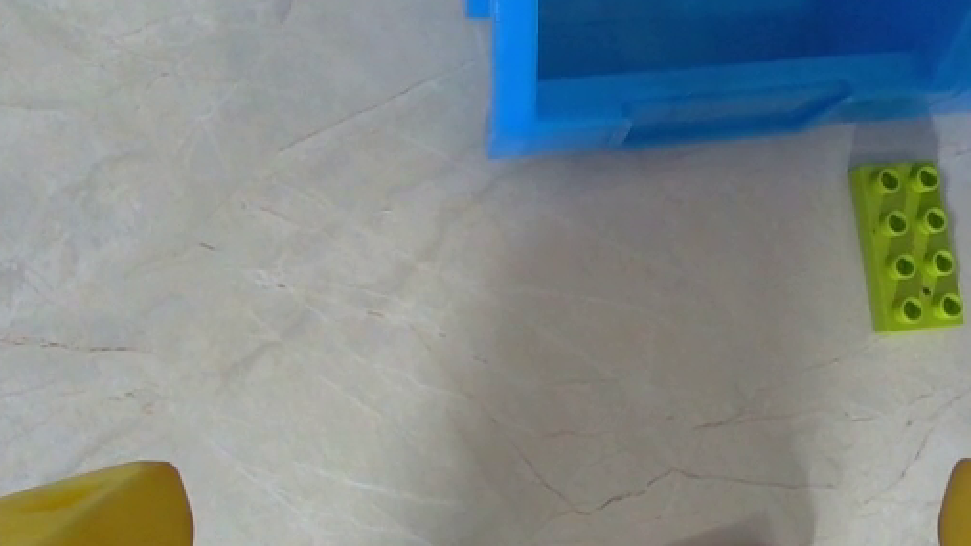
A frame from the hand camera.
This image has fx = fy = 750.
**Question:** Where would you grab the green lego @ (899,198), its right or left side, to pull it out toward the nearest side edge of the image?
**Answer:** right

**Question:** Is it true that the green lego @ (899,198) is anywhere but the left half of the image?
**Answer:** yes

